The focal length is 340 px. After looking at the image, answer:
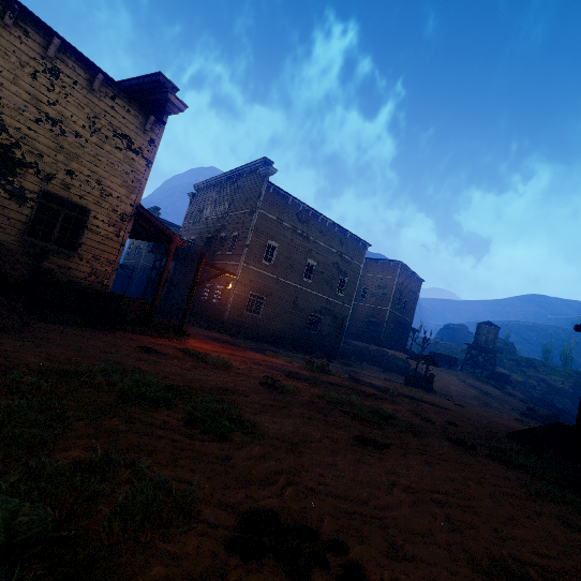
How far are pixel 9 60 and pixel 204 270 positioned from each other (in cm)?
1972

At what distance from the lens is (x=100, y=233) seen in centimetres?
1121

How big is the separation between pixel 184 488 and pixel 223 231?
2598cm

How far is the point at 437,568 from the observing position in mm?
2313

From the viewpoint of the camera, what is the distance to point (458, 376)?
35.7 metres

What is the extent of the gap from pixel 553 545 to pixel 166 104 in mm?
14292

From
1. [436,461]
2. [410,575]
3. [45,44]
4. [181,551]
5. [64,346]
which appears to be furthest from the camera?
[45,44]

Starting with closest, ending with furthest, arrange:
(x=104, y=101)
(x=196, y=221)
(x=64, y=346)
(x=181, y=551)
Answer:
(x=181, y=551)
(x=64, y=346)
(x=104, y=101)
(x=196, y=221)

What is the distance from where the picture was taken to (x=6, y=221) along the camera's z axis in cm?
923

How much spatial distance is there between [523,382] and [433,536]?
52.0 metres

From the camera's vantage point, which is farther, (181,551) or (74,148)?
(74,148)

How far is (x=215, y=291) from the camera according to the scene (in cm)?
2576

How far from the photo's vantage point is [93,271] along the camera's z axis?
11.2 meters

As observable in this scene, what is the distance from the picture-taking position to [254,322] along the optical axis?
2487cm

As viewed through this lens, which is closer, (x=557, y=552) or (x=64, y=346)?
(x=557, y=552)

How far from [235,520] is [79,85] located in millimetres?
12061

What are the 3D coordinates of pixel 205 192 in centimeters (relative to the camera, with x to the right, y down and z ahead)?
(-799, -923, 3302)

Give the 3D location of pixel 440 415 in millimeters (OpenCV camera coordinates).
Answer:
(5020, 4188, 11187)

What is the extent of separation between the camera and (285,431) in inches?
193

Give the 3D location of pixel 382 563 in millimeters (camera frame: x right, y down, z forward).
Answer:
(630, 1872, 2273)

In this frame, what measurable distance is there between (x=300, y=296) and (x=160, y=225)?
1583 cm

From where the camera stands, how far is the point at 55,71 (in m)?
9.59

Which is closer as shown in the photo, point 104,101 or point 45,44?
point 45,44
